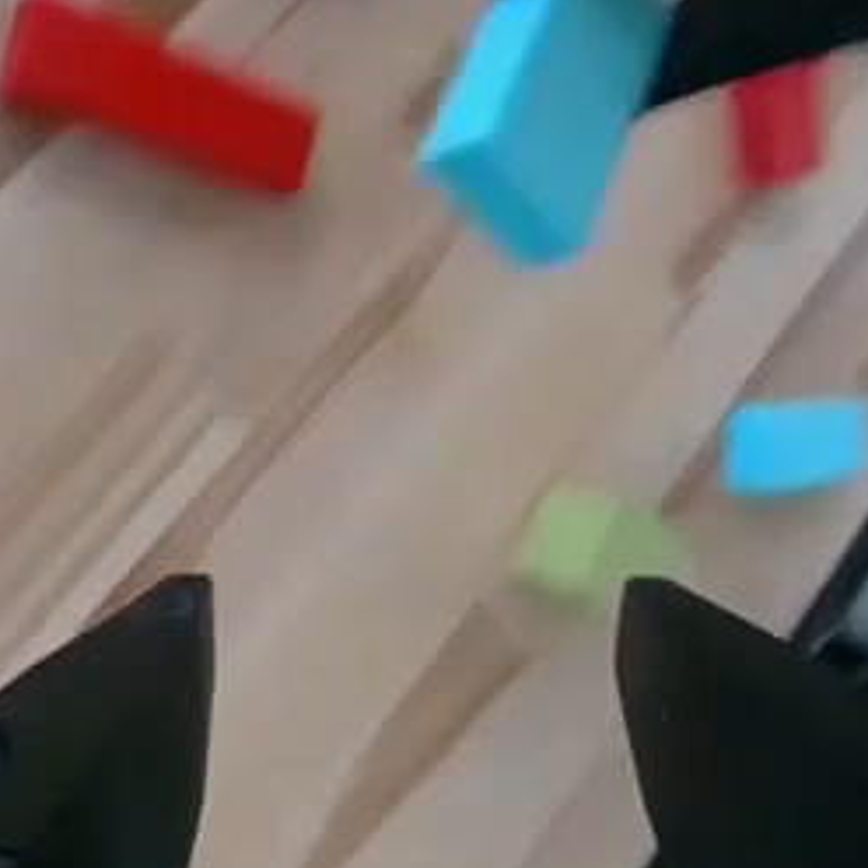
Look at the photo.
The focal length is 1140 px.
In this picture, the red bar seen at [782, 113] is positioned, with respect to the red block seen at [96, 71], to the right.
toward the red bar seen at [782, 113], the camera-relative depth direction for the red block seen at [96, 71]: farther
